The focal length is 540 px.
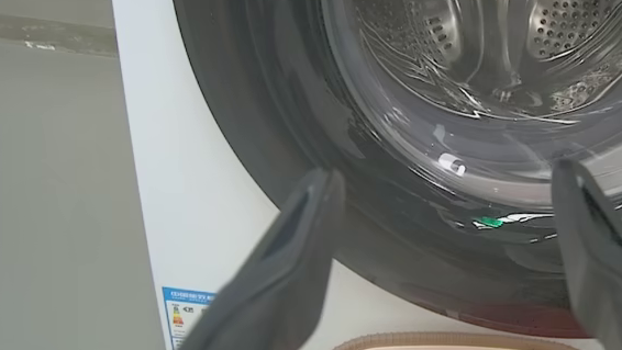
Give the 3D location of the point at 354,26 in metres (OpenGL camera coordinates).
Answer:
(0.029, 0.106, -0.386)

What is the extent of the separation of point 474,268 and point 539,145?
0.361 feet

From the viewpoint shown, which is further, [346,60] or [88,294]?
[88,294]

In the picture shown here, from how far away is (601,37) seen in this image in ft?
1.173

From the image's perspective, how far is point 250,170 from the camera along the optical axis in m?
0.421

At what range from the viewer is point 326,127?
15.78 inches

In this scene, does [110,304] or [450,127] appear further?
[110,304]

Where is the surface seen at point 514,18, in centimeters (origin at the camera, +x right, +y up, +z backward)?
(14.8, 11.5, -37.0)

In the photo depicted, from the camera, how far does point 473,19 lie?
38.0 centimetres

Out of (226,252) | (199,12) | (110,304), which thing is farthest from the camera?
(110,304)

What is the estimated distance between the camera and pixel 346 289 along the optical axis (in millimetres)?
518

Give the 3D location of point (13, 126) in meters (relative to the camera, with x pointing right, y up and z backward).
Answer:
(-0.455, 0.083, -0.980)

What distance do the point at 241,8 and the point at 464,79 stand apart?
173 millimetres

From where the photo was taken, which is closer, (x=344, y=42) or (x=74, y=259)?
(x=344, y=42)

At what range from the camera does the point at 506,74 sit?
0.396 m

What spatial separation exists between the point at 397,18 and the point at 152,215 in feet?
0.879

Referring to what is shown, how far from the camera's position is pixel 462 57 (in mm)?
399

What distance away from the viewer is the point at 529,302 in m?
0.383

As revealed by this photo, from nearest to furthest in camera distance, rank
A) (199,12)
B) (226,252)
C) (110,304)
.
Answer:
(199,12) < (226,252) < (110,304)

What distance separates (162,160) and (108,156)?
1.588 feet

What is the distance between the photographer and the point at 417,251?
405mm

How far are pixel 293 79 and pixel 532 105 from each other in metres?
0.186
